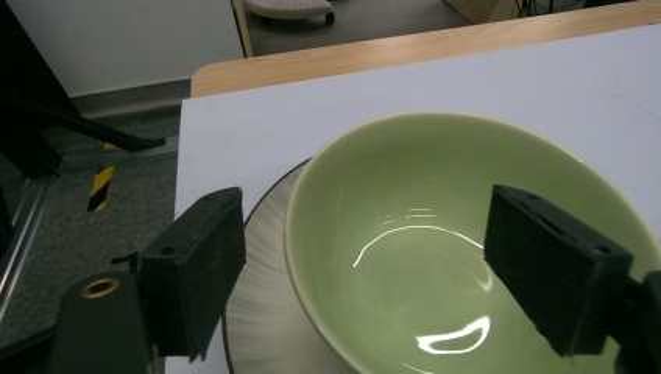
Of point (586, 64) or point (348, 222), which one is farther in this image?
point (586, 64)

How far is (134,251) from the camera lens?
883mm

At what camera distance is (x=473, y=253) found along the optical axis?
0.168 metres

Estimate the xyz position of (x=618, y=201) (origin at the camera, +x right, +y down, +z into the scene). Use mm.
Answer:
(101, 5, 118)

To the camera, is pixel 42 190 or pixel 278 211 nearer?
pixel 278 211

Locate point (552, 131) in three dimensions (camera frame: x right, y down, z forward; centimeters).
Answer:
(16.7, -4.2, 25.3)

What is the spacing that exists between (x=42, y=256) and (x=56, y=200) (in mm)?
197

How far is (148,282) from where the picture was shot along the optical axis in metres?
0.063

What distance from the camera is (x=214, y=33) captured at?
1180mm

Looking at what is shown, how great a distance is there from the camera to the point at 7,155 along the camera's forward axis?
0.989m

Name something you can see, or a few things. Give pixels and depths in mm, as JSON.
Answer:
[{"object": "saucer", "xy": [259, 312], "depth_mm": 152}]

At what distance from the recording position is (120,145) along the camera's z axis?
3.529 ft

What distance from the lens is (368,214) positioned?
167 millimetres

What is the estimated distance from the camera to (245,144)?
250mm

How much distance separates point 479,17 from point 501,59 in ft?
5.257

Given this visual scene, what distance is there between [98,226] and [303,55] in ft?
2.882

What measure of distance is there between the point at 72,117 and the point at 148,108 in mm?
298

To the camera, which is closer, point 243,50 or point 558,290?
point 558,290
